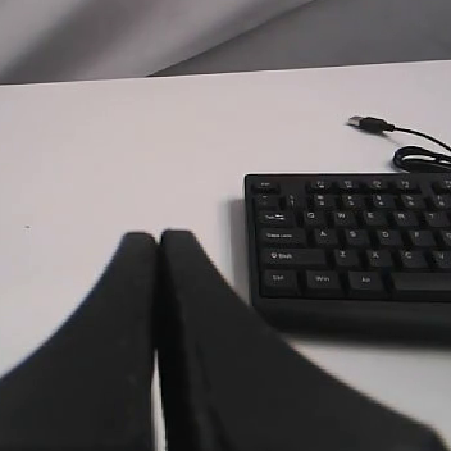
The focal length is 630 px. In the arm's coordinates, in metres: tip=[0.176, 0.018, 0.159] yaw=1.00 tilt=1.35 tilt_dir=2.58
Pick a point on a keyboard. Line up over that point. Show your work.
Keyboard: at (411, 238)
Where the gripper would land: below the image
Offset right in the image ~ 0.144 m
Offset up in the image ~ 0.198 m
Image right, in the arm's axes = (cos(yaw), sin(yaw)) = (cos(1.00), sin(1.00)) = (0.540, 0.841)
Image up, in the arm's axes = (-sin(yaw), cos(yaw)) = (-0.841, 0.540)
Move = offset right * image right + offset up * image up = 0.144 * (0.540, 0.841) + 0.198 * (-0.841, 0.540) = (-0.089, 0.228) m
Target = tip + move = (0.176, 0.018) + (-0.089, 0.228) = (0.087, 0.246) m
Length of the move = sqrt((-0.089)**2 + 0.228**2) = 0.245 m
Lined up before the move (within 0.02 m)? 0.245 >= 0.02, so no
